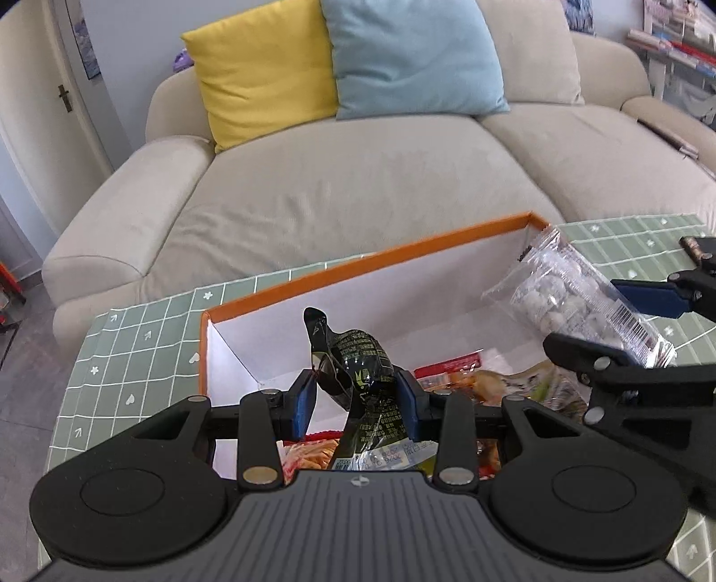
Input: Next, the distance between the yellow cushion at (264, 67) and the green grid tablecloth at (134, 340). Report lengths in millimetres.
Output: 755
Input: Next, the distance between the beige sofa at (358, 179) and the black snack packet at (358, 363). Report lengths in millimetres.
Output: 484
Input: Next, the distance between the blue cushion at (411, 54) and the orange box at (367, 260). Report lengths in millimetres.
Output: 718
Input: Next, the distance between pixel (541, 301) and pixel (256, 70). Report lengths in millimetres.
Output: 912
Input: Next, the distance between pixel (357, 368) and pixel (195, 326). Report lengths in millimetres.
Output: 338
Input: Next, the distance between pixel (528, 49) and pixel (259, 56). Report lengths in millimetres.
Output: 775
